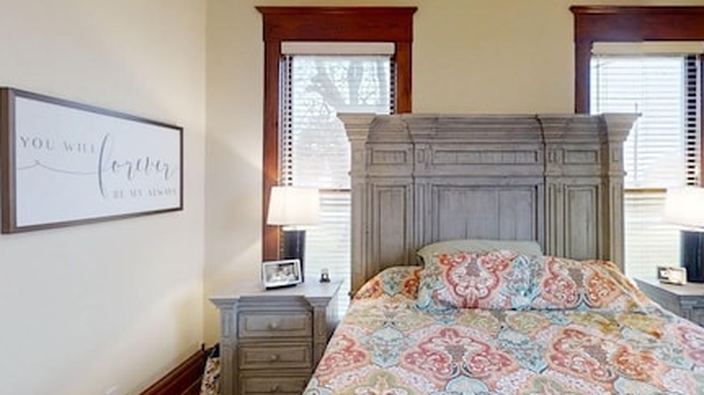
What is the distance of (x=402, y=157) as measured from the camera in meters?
2.94

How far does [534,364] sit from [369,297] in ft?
3.83

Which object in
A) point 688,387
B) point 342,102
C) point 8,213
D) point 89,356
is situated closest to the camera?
point 688,387

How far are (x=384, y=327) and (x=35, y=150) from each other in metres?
1.57

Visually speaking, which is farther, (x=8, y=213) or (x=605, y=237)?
(x=605, y=237)

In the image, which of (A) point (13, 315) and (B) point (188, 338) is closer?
(A) point (13, 315)

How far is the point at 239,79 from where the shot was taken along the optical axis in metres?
3.29

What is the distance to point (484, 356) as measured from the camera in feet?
5.04

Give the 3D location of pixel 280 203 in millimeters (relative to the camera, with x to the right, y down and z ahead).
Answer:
(-434, 45, 2900)

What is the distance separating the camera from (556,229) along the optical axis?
2757 millimetres

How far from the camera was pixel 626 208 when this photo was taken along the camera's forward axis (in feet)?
9.47

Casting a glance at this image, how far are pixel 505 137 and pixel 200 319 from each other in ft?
8.06

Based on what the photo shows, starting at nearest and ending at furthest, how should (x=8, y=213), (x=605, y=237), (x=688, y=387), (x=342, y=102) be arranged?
(x=688, y=387), (x=8, y=213), (x=605, y=237), (x=342, y=102)

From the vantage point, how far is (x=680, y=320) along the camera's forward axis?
73.4 inches

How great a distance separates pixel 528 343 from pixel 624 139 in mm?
1792

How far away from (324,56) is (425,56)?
2.32 ft

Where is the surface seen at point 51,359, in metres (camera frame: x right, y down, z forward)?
(-1.24, 0.69, 2.00)

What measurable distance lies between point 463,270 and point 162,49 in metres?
2.20

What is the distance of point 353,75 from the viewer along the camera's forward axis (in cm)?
319

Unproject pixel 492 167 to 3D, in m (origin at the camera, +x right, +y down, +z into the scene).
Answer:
(0.95, -0.20, 2.85)

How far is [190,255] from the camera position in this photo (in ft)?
10.2

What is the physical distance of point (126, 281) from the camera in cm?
250
